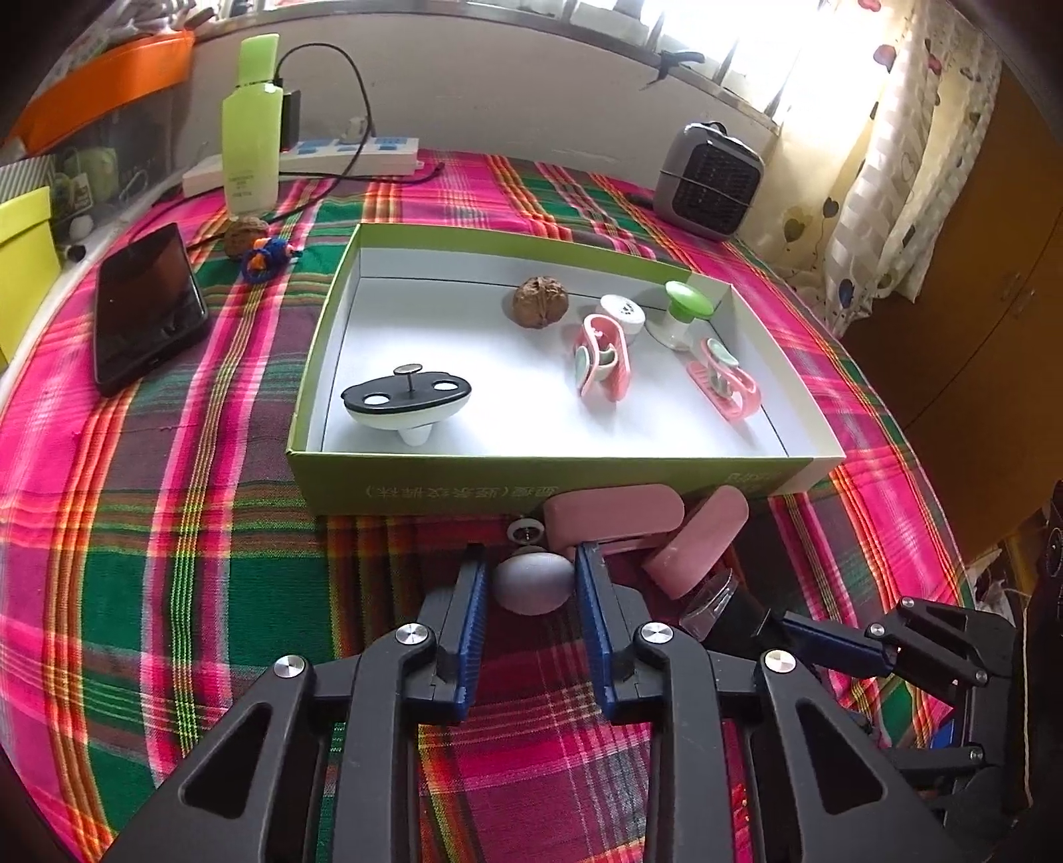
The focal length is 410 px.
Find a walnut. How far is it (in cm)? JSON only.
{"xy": [539, 301], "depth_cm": 19.2}
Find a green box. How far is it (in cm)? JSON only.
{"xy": [531, 480], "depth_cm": 12.1}
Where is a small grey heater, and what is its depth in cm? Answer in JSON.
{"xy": [707, 182], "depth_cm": 35.1}
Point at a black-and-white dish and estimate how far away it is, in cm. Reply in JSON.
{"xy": [406, 401], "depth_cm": 12.7}
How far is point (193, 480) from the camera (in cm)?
11.6
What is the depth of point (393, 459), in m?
0.102
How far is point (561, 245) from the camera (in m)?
0.207
